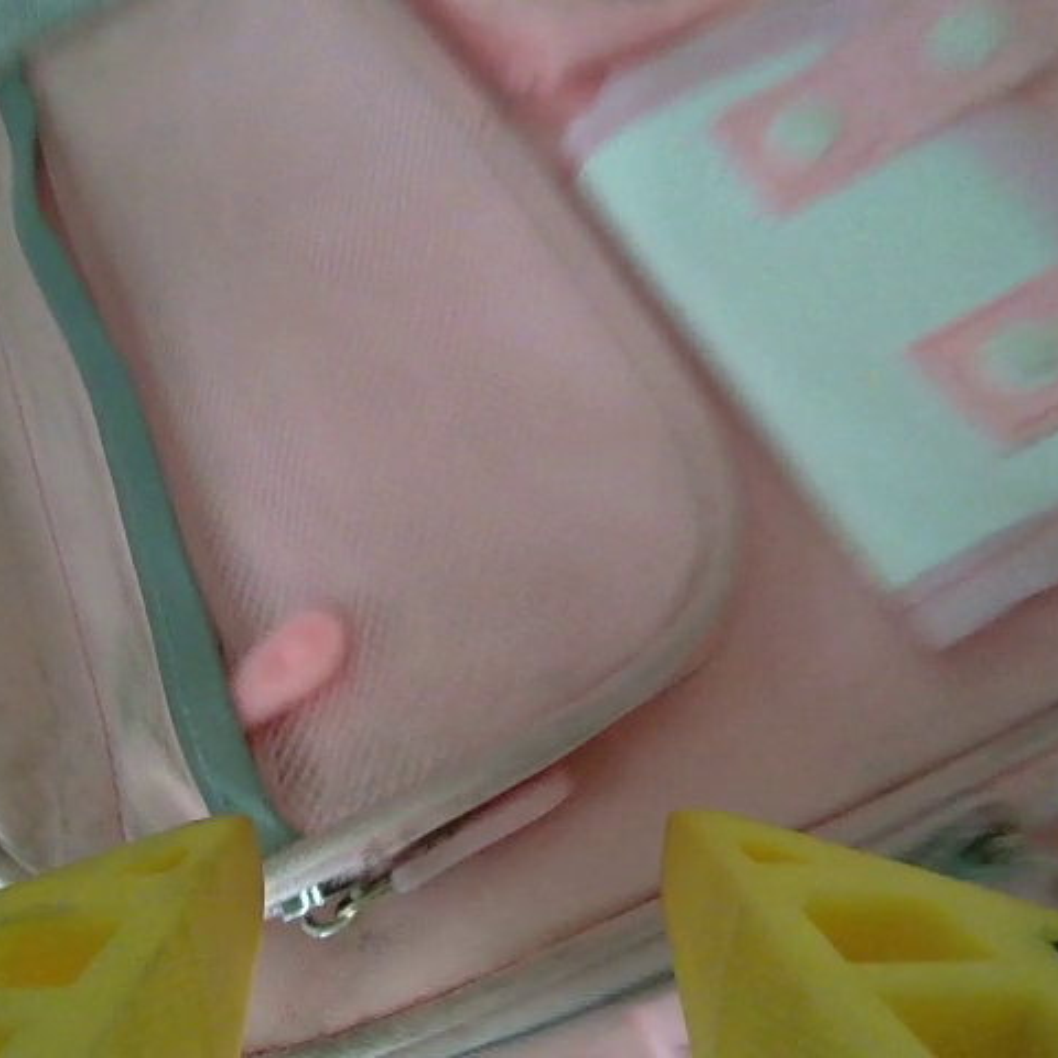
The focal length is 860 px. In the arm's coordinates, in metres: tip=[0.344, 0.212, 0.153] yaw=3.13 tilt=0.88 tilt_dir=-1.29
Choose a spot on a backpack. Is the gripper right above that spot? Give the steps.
Backpack: pixel (452, 441)
Where the gripper would land: (542, 861)
Error right in the picture ≈ -0.011 m
Error up in the picture ≈ 0.068 m
Picture right, in the arm's axes = (cos(yaw), sin(yaw)) = (cos(3.13), sin(3.13)) = (-1.000, 0.012)
Picture up, in the arm's axes = (-sin(yaw), cos(yaw)) = (-0.012, -1.000)
Move = error right × picture right + error up × picture up = -0.011 × (-1.000, 0.012) + 0.068 × (-0.012, -1.000) = (0.010, -0.068) m
Goal = tip + move = (0.344, 0.212) + (0.010, -0.068) = (0.354, 0.144) m
Distance to move = √(0.010² + (-0.068)²) = 0.069 m
Lined up (within 0.02 m)? 0.069 ≥ 0.02, so no
